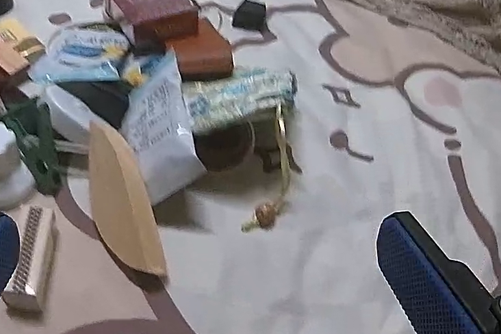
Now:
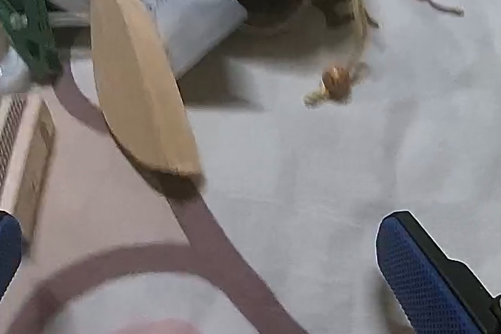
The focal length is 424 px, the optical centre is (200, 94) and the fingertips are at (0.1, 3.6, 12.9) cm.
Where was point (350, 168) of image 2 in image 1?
[270, 275]
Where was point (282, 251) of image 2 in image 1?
[220, 328]
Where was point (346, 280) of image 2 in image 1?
out of view
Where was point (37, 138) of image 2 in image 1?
[50, 240]
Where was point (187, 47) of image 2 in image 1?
[162, 186]
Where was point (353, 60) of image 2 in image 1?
[279, 198]
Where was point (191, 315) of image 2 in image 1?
out of view
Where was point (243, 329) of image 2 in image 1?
out of view
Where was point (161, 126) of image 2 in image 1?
[142, 241]
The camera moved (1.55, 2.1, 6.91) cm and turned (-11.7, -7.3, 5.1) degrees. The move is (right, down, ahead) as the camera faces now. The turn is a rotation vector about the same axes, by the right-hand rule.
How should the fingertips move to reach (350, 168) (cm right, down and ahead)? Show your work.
In image 1: (270, 275)
Lens distortion: large, but it mostly cancels out here
With the camera's turn undone = (270, 275) rotated by (11.7, 7.3, -5.1) degrees = (333, 175)
Disparity in x = 333 − 350 = -17 px
Pixels from centre = 333 − 200 = 133 px
Depth = (focal length × move right − pixels from centre × move ahead) / disparity = (424 × 1.55 − 133 × 6.91) / (-17) = (657.2 − 919.03) / (-17) = -261.83 / (-17) = 15.4 cm
Right of the camera ≈ 5.7 cm
Down from the camera ≈ 2.8 cm
From the fingertips = (right, down, depth) − fingertips = (5.7, 2.8, 15.4) − (0.1, 3.6, 12.9) = (5.6, -0.8, 2.5) cm
Between the fingers? no
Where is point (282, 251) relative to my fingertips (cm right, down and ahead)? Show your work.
In image 1: (220, 328)
Lens distortion: too large to triangulate
Depth by eye ≈ 12.8 cm
Right of the camera ≈ 2.6 cm
Down from the camera ≈ 5.0 cm
From the fingertips = (right, down, depth) − fingertips = (2.6, 5.0, 12.8) − (0.1, 3.6, 12.9) = (2.5, 1.4, -0.1) cm
Between the fingers? maybe
